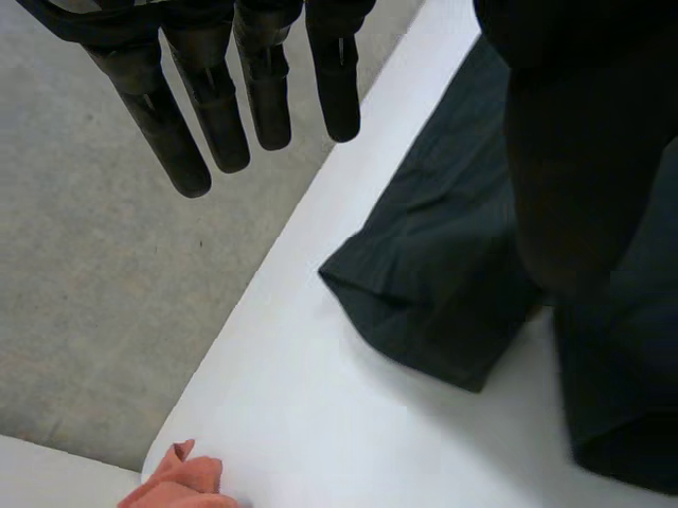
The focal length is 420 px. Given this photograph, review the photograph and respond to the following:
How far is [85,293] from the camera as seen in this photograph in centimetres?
59.2

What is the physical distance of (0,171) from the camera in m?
0.53

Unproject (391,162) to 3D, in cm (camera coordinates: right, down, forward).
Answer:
(6.1, -11.3, 49.4)

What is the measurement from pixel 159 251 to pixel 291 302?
253 mm

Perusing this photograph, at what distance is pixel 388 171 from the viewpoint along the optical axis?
1.597 ft

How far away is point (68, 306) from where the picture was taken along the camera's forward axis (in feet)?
1.92

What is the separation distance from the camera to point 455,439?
238mm

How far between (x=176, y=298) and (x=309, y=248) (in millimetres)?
246

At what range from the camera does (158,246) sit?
2.052 ft

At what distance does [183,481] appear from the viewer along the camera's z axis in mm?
414

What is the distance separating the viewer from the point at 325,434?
32.6 centimetres

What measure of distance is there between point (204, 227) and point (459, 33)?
1.494ft

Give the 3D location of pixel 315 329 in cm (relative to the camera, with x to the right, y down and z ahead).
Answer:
(-2.5, 7.4, 42.4)

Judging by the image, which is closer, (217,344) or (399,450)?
(399,450)

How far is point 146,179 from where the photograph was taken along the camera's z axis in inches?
23.85

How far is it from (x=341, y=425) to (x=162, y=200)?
1.497 ft

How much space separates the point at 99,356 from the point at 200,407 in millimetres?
182

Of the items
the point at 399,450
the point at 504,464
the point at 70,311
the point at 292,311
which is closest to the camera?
the point at 504,464

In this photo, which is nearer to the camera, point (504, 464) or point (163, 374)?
point (504, 464)

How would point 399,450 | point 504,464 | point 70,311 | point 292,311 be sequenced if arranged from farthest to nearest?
point 70,311, point 292,311, point 399,450, point 504,464

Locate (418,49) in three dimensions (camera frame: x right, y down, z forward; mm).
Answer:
(122, -322, 638)

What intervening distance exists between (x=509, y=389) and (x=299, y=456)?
190 millimetres
